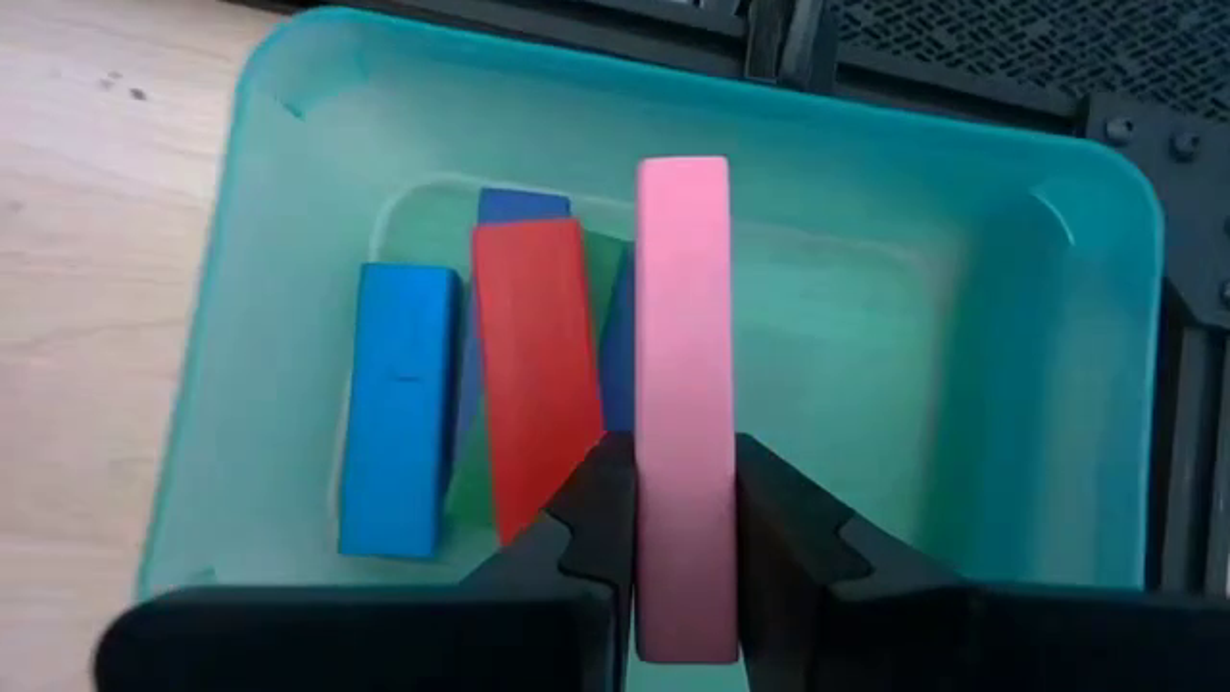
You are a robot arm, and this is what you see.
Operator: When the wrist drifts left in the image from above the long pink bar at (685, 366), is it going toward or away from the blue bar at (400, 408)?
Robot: Toward.
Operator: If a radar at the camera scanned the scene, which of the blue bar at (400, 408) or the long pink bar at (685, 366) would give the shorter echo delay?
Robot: The long pink bar.
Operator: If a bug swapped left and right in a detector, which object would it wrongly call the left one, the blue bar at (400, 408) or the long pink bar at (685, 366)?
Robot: The long pink bar.
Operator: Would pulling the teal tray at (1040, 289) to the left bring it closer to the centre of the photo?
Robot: Yes.
